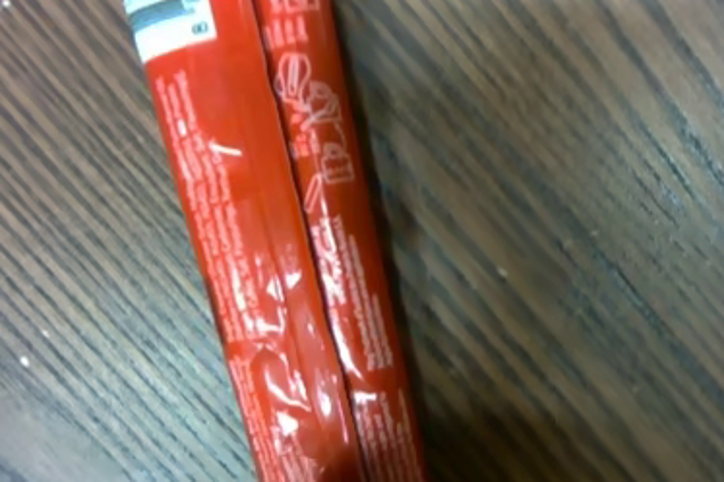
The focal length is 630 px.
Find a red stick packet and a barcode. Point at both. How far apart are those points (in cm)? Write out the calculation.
Red stick packet: pixel (281, 223), depth ≈ 8.8 cm
Barcode: pixel (155, 24), depth ≈ 8.6 cm
Offset across the image ≈ 3.2 cm
Depth offset = 8.8 − 8.6 = 0.2 cm
Straight-line distance = √(offset across the image² + depth offset²) = √(3.2² + 0.2²) = 3.2 cm
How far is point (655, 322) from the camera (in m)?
0.098
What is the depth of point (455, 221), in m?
0.098
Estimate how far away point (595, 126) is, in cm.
9.3
